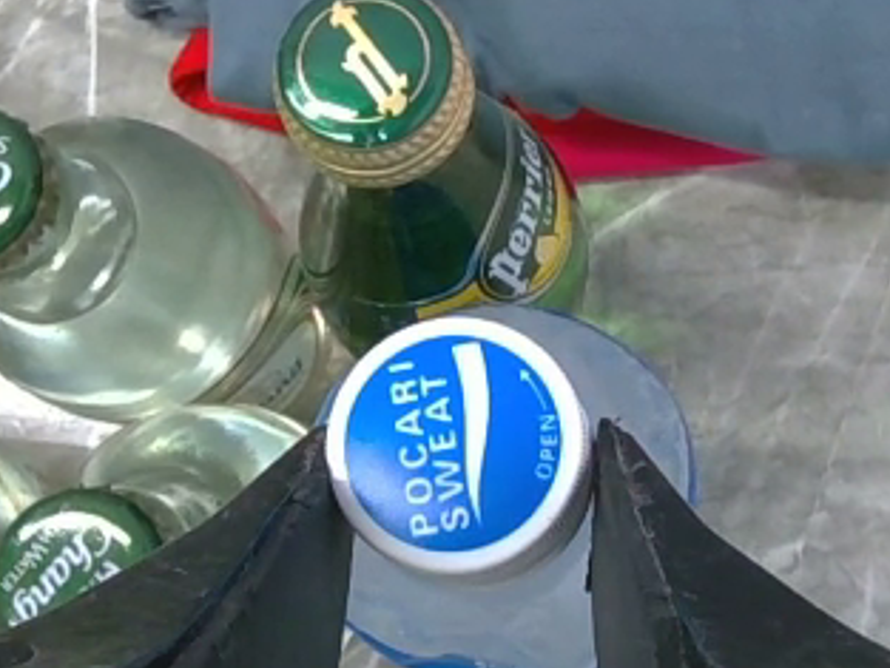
Prompt: Could you work out the distance between the Pocari Sweat bottle cap seen at <459, 422> and the beverage seen at <129, 279>?
1: 10 centimetres
2: 16 centimetres
Response: 1: 10 centimetres

Prompt: Can you see whether the Pocari Sweat bottle cap or the beverage seen at <129, 279> is farther from the camera?
1: the beverage
2: the Pocari Sweat bottle cap
Response: 1: the beverage

Prompt: How far should the jaws open to grab the Pocari Sweat bottle cap?
1: 3 centimetres
2: 5 centimetres
3: 14 centimetres
4: 8 centimetres
Response: 1: 3 centimetres

